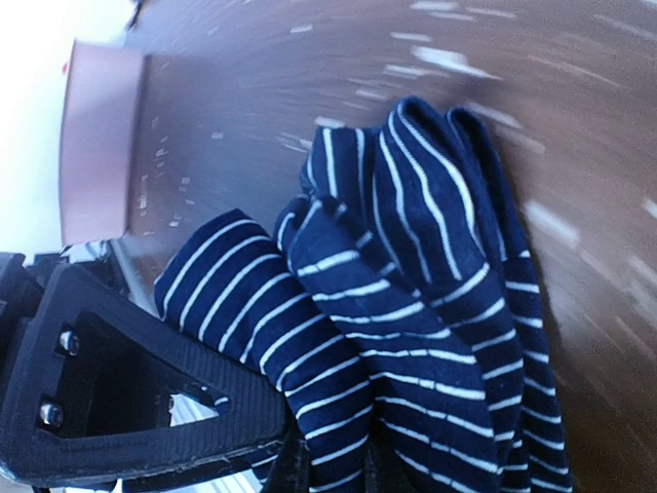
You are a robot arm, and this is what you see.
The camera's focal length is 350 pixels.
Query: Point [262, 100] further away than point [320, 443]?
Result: yes
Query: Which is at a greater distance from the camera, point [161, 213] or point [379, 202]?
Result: point [161, 213]
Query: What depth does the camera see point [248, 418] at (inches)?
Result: 3.1 in
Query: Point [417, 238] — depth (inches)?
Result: 2.7 in
